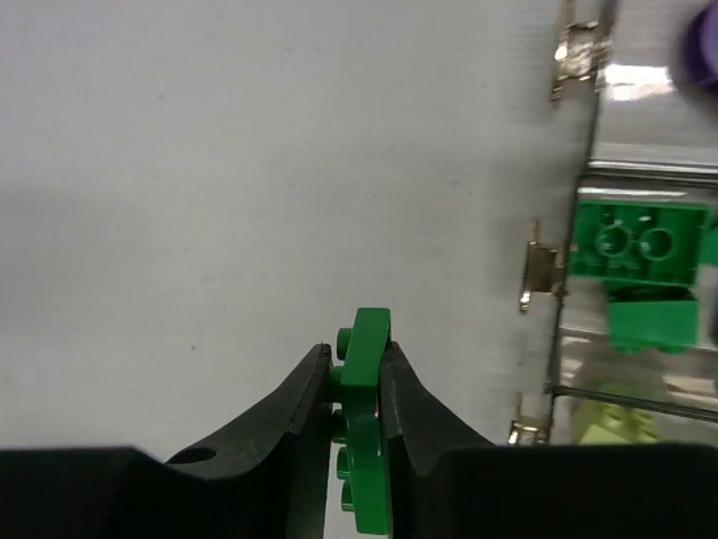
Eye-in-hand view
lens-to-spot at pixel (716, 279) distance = 20.7 cm
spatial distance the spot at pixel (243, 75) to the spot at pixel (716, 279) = 23.8 cm
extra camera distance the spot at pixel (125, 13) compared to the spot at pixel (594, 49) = 10.7 cm
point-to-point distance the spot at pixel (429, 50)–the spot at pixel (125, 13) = 16.8 cm
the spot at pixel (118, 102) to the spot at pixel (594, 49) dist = 24.9 cm
